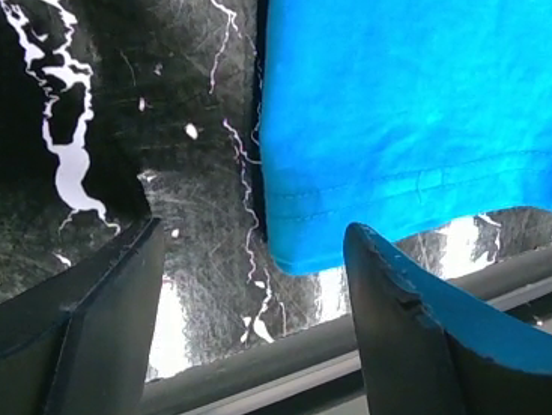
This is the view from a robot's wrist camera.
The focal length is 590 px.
Quick one: point <131, 305> or point <515, 286>, which is farther out from the camera?
Answer:
Point <515, 286>.
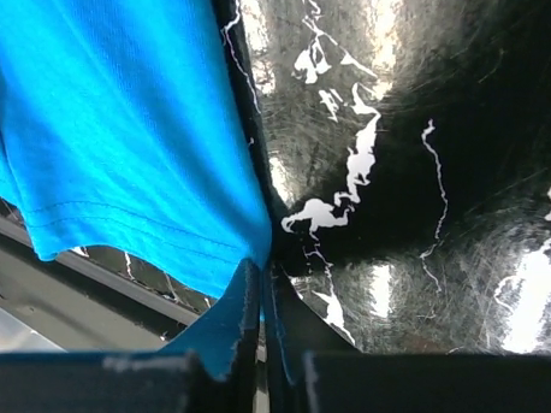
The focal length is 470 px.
Quick one: point <100, 53> or point <132, 294>, which is farther out from the camera?
Answer:
Point <132, 294>.
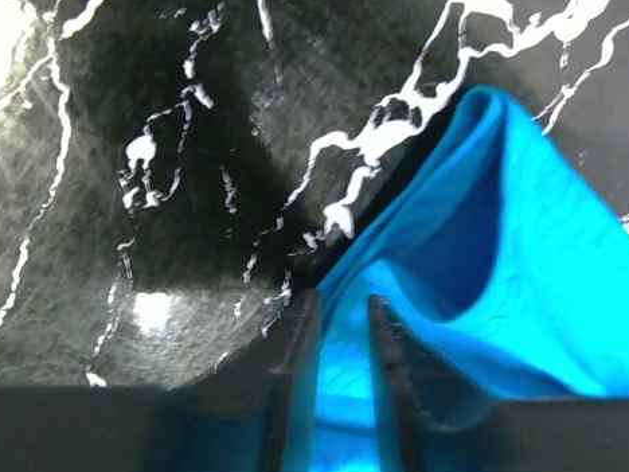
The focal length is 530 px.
Quick one: point <540, 269> or point <304, 168>, which is farther out from the camera?
Answer:
Point <540, 269>.
